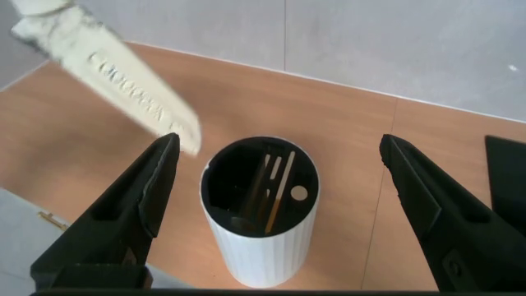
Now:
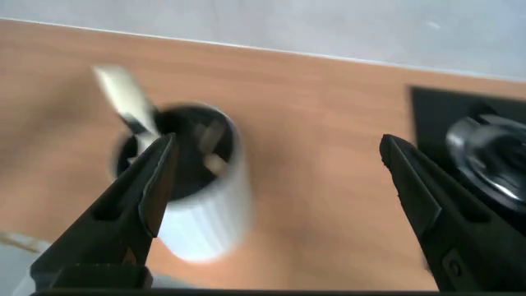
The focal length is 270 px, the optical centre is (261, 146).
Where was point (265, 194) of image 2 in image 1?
[324, 233]
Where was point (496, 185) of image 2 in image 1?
out of view
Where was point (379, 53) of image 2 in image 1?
[451, 96]
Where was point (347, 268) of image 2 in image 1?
out of view
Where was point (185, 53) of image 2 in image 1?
[249, 76]
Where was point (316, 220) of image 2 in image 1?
[377, 270]
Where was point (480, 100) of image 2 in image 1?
out of view
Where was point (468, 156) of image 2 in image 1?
out of view
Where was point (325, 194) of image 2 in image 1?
[388, 243]
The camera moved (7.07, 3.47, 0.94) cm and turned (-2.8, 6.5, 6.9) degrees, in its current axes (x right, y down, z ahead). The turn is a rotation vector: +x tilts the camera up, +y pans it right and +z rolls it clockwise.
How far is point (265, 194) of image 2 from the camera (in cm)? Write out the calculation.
In image 1: (324, 233)
Lens distortion: small
Without the rotation = (324, 233) rotated by (2.8, -6.5, -6.9) degrees = (301, 211)
Shift in x = 301 - 265 = 36 px
Pixels from centre = 301 - 261 = 40 px
Depth = (focal length · move right - pixels from centre · move ahead) / shift = (270 · 7.07 - 40 · 0.94) / 36 = (1908.9 - 37.6) / 36 = 1871.3 / 36 = 52.0 cm
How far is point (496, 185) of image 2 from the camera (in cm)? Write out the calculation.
In image 1: out of view, so can't triangulate
Depth by eye ≈ 50.3 cm
